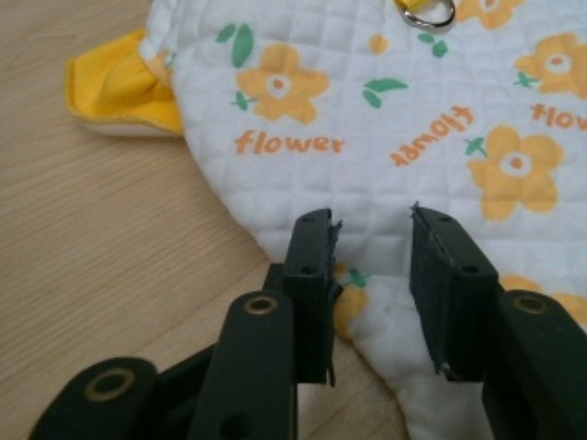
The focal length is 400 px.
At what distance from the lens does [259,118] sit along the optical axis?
0.109m

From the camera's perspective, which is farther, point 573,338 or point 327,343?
point 327,343

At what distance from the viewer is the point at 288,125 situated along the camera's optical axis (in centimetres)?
10.7

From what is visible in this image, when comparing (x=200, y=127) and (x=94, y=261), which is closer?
(x=200, y=127)

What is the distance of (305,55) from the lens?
11.7 cm

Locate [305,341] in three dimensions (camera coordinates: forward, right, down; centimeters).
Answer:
(7.4, 0.2, 2.3)

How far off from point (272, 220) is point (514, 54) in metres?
0.095

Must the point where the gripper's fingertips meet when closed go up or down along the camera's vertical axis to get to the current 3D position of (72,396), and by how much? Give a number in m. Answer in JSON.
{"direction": "down", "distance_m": 0.016}

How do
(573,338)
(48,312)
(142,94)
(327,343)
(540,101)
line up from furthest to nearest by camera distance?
(142,94)
(48,312)
(540,101)
(327,343)
(573,338)

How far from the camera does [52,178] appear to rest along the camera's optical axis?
154 mm

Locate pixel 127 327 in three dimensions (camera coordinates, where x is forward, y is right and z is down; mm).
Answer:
(120, -48, 31)

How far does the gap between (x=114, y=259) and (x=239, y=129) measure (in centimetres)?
6.1

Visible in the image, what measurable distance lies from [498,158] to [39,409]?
13.9cm

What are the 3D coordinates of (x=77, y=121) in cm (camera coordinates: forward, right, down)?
(16.6, -8.5, -3.9)

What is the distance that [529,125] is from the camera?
0.325 ft

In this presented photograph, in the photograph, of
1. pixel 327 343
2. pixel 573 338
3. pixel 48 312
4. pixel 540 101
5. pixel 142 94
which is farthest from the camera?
pixel 142 94

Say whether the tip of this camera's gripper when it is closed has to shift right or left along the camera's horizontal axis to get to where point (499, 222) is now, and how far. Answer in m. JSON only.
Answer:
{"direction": "right", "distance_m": 0.028}

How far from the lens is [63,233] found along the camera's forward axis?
5.55 inches

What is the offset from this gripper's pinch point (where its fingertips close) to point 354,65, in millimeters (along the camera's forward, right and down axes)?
(6, -2, -54)

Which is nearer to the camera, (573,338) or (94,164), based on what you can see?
(573,338)

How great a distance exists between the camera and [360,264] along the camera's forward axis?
9.5 cm

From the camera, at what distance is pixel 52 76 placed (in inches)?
7.20

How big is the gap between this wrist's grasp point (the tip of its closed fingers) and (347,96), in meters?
0.043

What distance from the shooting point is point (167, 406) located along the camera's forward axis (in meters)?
0.063

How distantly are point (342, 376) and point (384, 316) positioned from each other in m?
0.025

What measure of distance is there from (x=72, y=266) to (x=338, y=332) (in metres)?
0.092

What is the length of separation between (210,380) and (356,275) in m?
0.049
